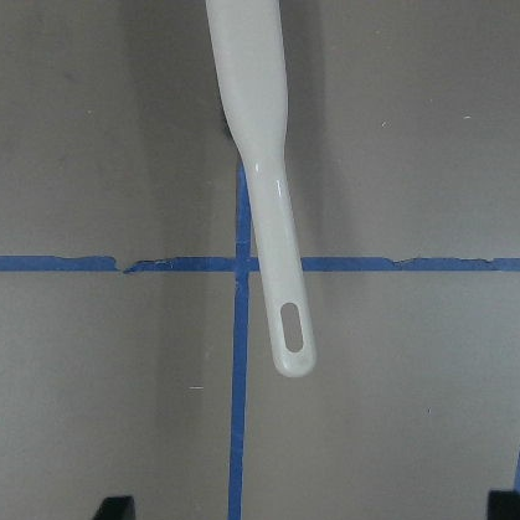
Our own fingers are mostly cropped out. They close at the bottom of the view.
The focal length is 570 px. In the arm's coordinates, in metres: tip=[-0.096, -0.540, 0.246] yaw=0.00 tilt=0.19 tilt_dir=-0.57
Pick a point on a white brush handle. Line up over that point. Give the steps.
White brush handle: pixel (245, 25)
Spot straight below the gripper: (227, 315)
Gap right in the picture ≈ 0.008 m
Gap up in the picture ≈ 0.172 m
Picture right, in the arm's axes = (cos(yaw), sin(yaw)) = (cos(0.00), sin(0.00)) = (1.000, 0.000)
Picture up, in the arm's axes = (-sin(yaw), cos(yaw)) = (0.000, 1.000)
Move = gap right · picture right + gap up · picture up = 0.008 · (1.000, 0.000) + 0.172 · (0.000, 1.000) = (0.008, 0.172) m
Target = tip + move = (-0.096, -0.540) + (0.008, 0.172) = (-0.088, -0.368) m
Length of the move = √(0.008² + 0.172²) = 0.172 m
Lined up already (within 0.02 m)? 0.172 ≥ 0.02, so no
